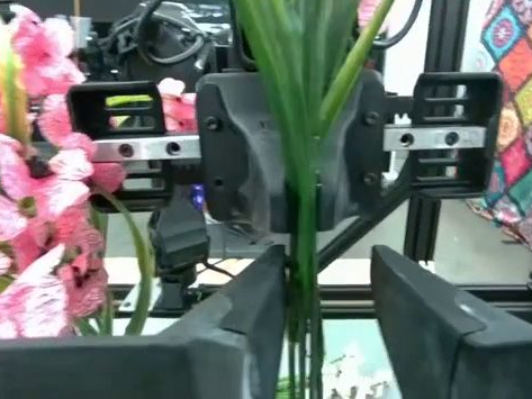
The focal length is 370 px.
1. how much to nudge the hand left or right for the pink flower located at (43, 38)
Maybe 12.0 centimeters left.
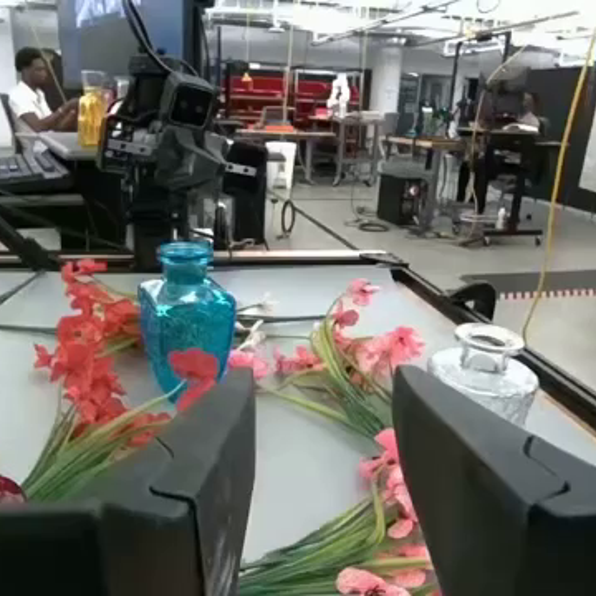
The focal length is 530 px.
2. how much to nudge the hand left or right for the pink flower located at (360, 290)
Maybe 6.9 centimeters right.
